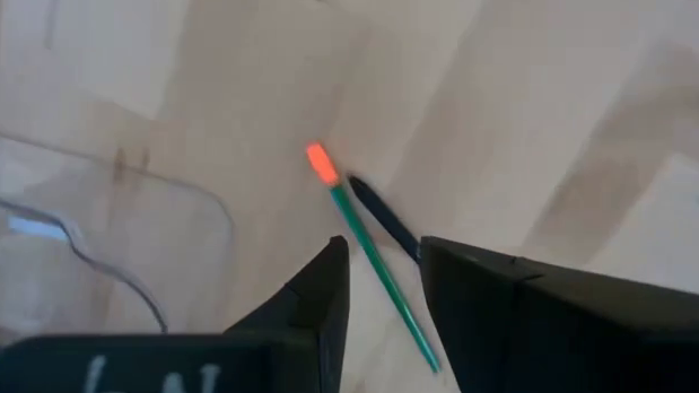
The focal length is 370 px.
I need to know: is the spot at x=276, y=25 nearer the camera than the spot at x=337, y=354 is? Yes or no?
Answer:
no
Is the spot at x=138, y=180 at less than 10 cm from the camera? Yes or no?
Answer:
no
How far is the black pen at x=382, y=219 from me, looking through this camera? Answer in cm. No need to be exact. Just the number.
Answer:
22
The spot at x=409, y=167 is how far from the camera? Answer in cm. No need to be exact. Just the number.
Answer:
22
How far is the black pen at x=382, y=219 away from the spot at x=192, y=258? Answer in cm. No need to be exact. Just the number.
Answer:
12
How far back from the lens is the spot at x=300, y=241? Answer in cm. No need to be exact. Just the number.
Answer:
23
